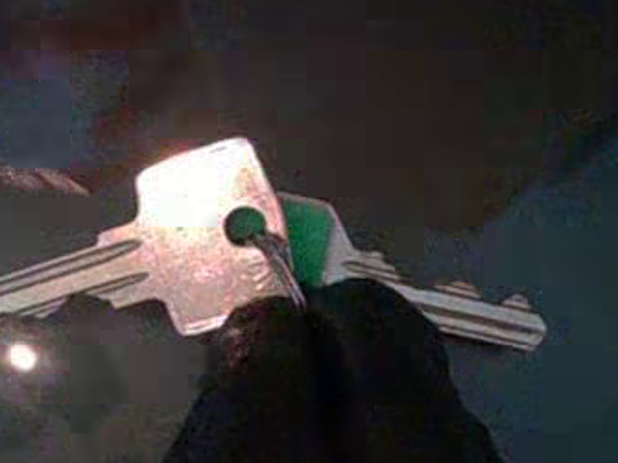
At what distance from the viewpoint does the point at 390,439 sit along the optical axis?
2.56 inches

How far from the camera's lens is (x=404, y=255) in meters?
0.12

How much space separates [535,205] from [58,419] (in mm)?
83

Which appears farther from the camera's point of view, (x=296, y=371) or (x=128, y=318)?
(x=128, y=318)

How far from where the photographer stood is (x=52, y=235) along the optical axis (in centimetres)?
11.6

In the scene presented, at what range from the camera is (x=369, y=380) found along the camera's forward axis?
0.232 ft

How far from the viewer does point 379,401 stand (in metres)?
0.07

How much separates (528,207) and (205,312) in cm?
5.6

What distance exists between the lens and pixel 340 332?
7.9 centimetres

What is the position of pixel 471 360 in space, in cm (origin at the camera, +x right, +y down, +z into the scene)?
(2.5, 2.0, 11.7)

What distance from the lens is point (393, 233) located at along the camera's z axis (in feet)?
0.39

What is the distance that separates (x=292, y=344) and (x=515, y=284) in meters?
0.05

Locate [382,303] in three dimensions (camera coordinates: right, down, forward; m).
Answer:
(0.008, 0.008, 0.084)

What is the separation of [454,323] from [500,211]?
2.1cm

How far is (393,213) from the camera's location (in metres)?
0.12

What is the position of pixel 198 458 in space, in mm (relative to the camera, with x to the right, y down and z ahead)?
(-10, 20, 64)

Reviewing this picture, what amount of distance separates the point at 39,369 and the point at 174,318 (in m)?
0.03

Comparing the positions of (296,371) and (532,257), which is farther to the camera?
(532,257)

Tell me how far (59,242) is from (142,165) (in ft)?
0.06

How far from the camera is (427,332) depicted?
8.2 centimetres
